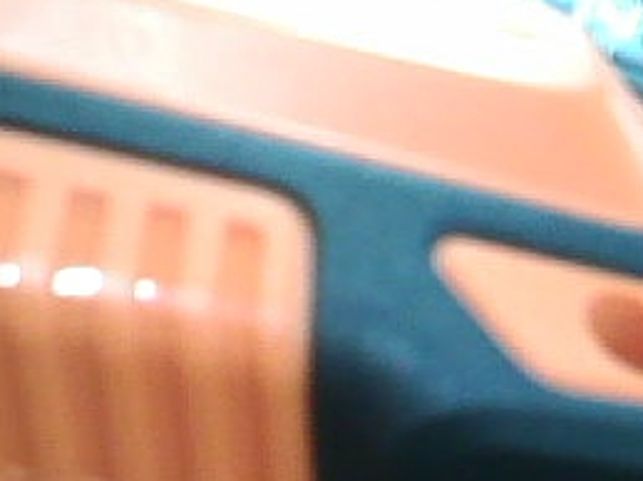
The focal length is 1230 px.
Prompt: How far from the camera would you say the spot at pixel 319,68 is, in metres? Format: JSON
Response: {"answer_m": 0.075}

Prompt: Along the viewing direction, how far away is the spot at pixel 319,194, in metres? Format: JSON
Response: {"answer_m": 0.067}

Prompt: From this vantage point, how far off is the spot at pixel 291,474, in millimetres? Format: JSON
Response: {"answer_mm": 64}

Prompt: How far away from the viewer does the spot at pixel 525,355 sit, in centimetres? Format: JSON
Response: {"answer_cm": 6.2}

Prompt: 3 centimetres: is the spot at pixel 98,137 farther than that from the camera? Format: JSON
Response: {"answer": true}

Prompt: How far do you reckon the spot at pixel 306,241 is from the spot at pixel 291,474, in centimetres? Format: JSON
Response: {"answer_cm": 1.2}

